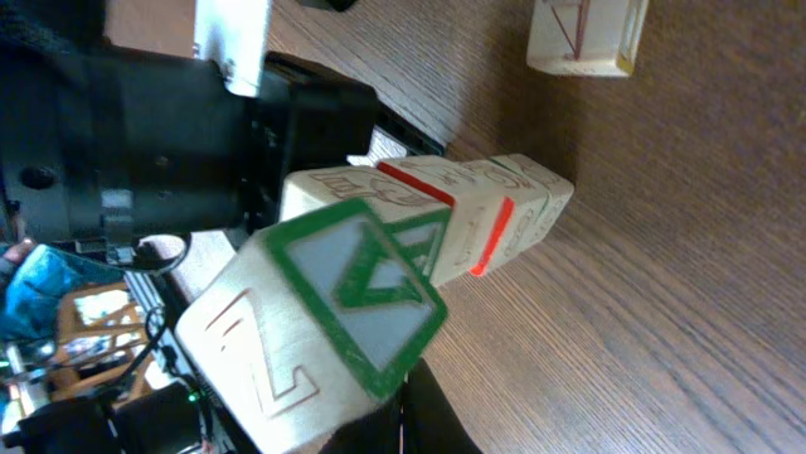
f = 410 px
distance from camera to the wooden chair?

Around 1450 millimetres.

